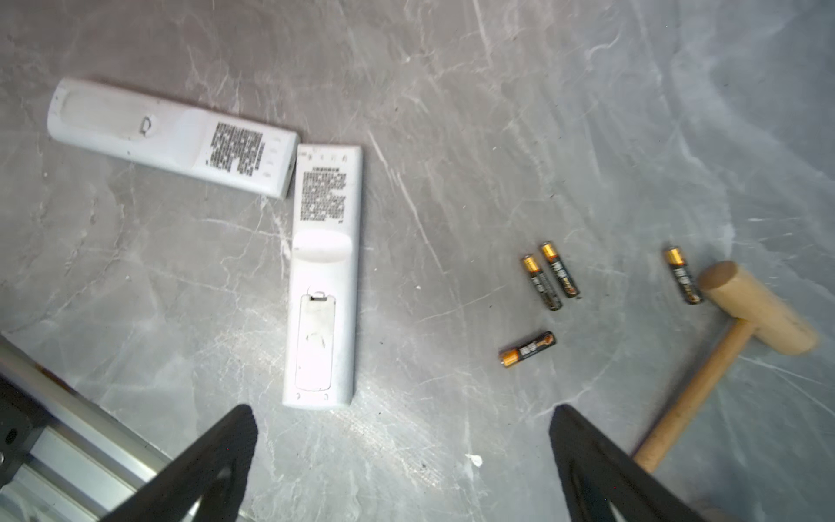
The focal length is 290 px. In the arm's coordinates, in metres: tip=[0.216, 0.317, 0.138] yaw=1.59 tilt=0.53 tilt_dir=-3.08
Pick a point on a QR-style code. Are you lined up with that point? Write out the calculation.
QR-style code: pixel (239, 144)
Spot straight below the gripper: (409, 335)
Error right in the picture ≈ -0.125 m
Error up in the picture ≈ 0.136 m
Picture right, in the arm's axes = (cos(yaw), sin(yaw)) = (cos(1.59), sin(1.59)) = (-0.019, 1.000)
Picture up, in the arm's axes = (-sin(yaw), cos(yaw)) = (-1.000, -0.019)
Move = error right × picture right + error up × picture up = -0.125 × (-0.019, 1.000) + 0.136 × (-1.000, -0.019) = (-0.134, -0.128) m
Goal = tip + move = (0.216, 0.317) + (-0.134, -0.128) = (0.082, 0.189) m
Length of the move = √((-0.134)² + (-0.128)²) = 0.185 m
Lined up (within 0.02 m)? 0.185 ≥ 0.02, so no
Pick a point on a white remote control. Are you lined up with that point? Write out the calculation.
White remote control: pixel (328, 165)
Spot straight below the gripper: (409, 335)
Error right in the picture ≈ -0.059 m
Error up in the picture ≈ 0.121 m
Picture right, in the arm's axes = (cos(yaw), sin(yaw)) = (cos(1.59), sin(1.59)) = (-0.019, 1.000)
Picture up, in the arm's axes = (-sin(yaw), cos(yaw)) = (-1.000, -0.019)
Move = error right × picture right + error up × picture up = -0.059 × (-0.019, 1.000) + 0.121 × (-1.000, -0.019) = (-0.120, -0.061) m
Goal = tip + move = (0.216, 0.317) + (-0.120, -0.061) = (0.096, 0.256) m
Length of the move = √((-0.120)² + (-0.061)²) = 0.135 m
Lined up (within 0.02 m)? 0.135 ≥ 0.02, so no
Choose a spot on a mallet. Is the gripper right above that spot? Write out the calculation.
Mallet: pixel (720, 279)
Spot straight below the gripper: (409, 335)
Error right in the picture ≈ 0.229 m
Error up in the picture ≈ 0.039 m
Picture right, in the arm's axes = (cos(yaw), sin(yaw)) = (cos(1.59), sin(1.59)) = (-0.019, 1.000)
Picture up, in the arm's axes = (-sin(yaw), cos(yaw)) = (-1.000, -0.019)
Move = error right × picture right + error up × picture up = 0.229 × (-0.019, 1.000) + 0.039 × (-1.000, -0.019) = (-0.043, 0.228) m
Goal = tip + move = (0.216, 0.317) + (-0.043, 0.228) = (0.173, 0.545) m
Length of the move = √((-0.043)² + 0.228²) = 0.232 m
Lined up (within 0.02 m)? 0.232 ≥ 0.02, so no
